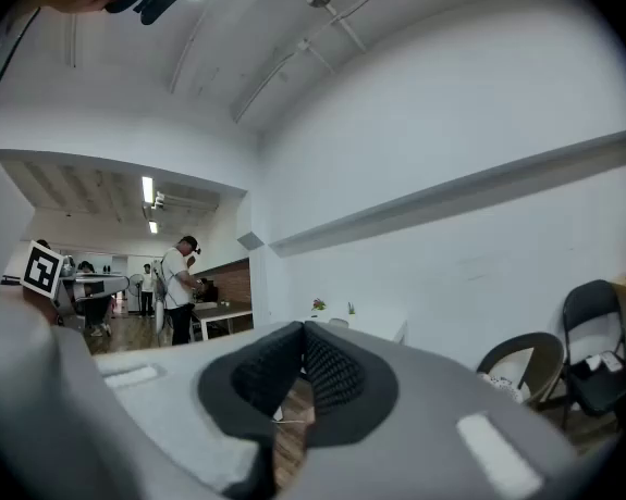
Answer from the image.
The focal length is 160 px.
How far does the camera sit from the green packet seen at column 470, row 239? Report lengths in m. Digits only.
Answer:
Not in frame
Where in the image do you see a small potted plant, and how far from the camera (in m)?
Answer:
column 316, row 305, 1.36 m
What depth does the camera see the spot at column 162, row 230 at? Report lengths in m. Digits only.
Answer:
4.94
